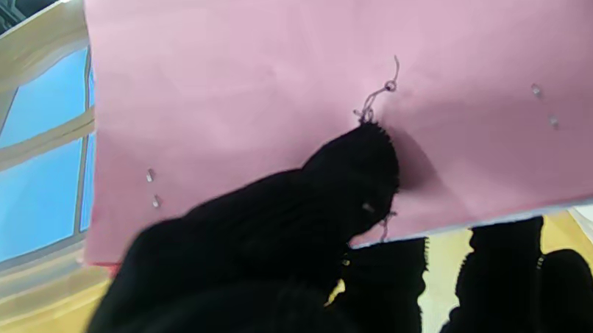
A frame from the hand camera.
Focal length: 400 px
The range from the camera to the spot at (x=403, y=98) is 0.12 meters.
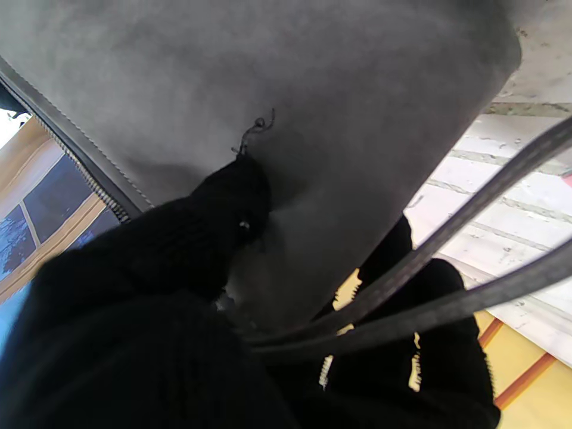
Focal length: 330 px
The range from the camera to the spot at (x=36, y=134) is 0.93 meters.
